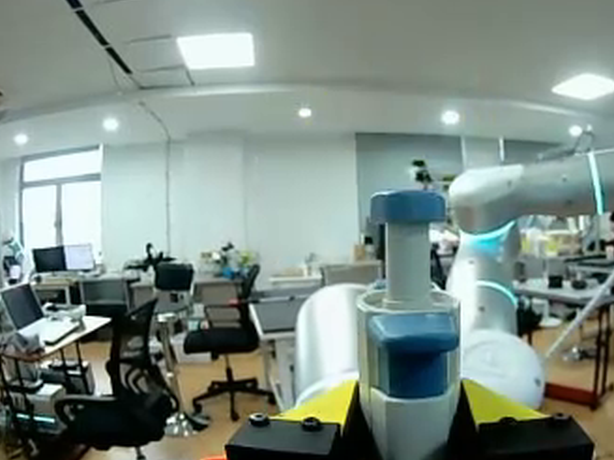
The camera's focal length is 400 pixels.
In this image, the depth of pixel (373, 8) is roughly 94.0 in.
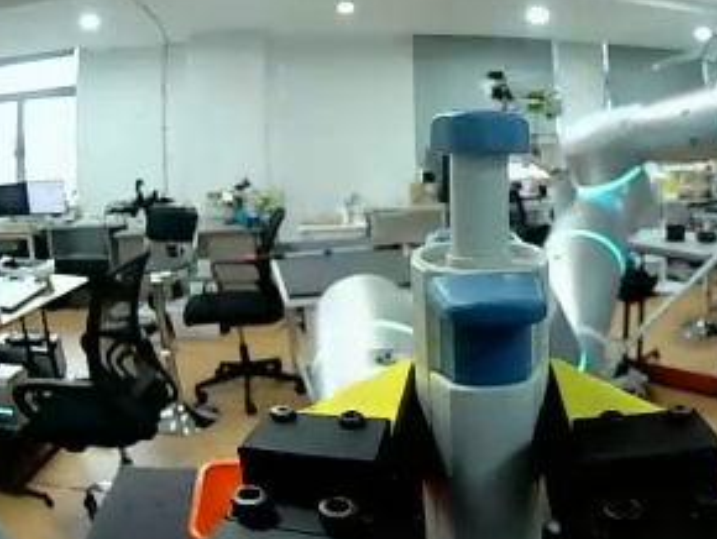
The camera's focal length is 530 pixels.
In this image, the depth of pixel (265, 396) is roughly 106.7 in.
